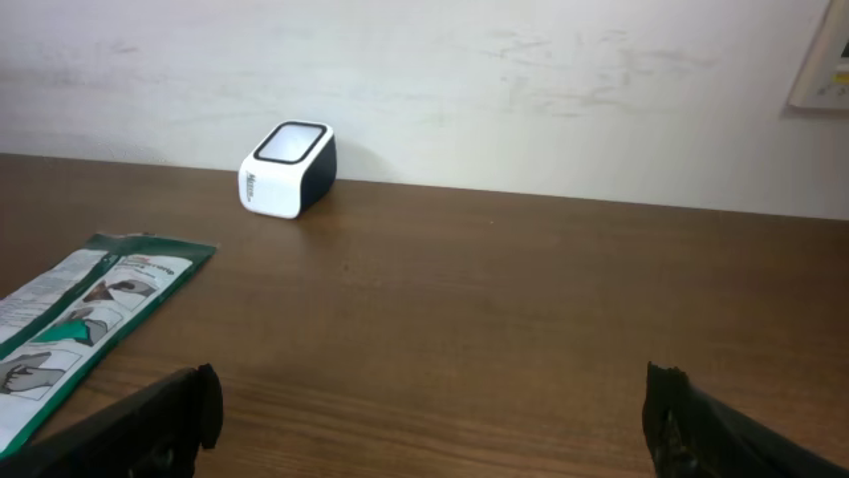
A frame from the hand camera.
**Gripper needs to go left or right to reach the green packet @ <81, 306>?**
From what I can see, left.

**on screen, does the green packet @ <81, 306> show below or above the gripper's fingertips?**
In the shot, the green packet @ <81, 306> is above the gripper's fingertips.

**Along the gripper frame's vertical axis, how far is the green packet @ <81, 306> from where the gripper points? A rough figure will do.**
Move the gripper 13 cm down.

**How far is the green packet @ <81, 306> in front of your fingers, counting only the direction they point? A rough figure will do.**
Close to 22 cm.

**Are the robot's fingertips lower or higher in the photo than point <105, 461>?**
The robot's fingertips are higher in the photo.

